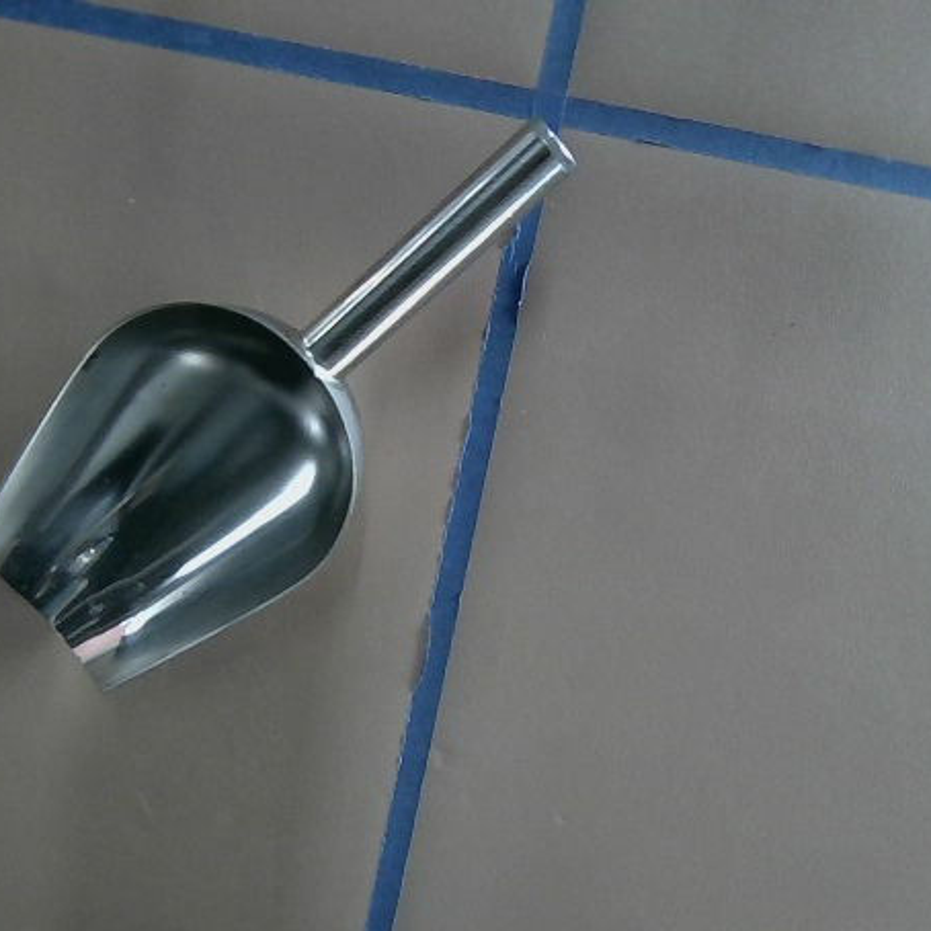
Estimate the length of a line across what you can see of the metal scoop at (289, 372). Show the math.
Actual span ~ 23.0 cm
Edges: (45, 617), (538, 123)
Apparent span = sqrt((538 - 45)**2 + (617 - 123)**2) = 698 px
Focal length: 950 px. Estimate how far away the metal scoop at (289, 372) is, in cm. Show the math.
Distance = focal length * actual span / apparent span = 950 * 23.0 / 698 = 31.3 cm
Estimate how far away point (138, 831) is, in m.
0.353
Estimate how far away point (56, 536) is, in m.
0.313
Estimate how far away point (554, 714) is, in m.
0.341
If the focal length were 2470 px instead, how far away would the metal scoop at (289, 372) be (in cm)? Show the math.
Distance = focal length * actual span / apparent span = 2470 * 23.0 / 698 = 81.4 cm
